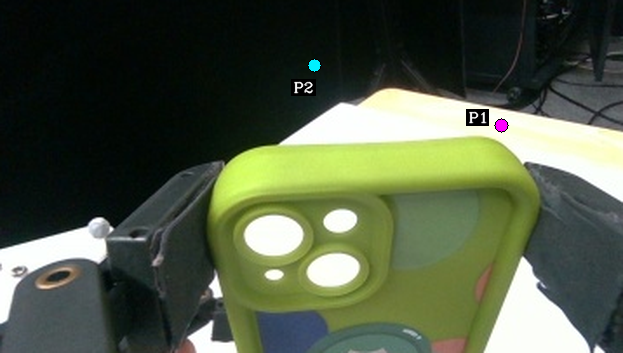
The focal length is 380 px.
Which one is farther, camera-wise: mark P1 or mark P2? mark P2
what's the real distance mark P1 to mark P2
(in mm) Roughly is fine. about 982 mm
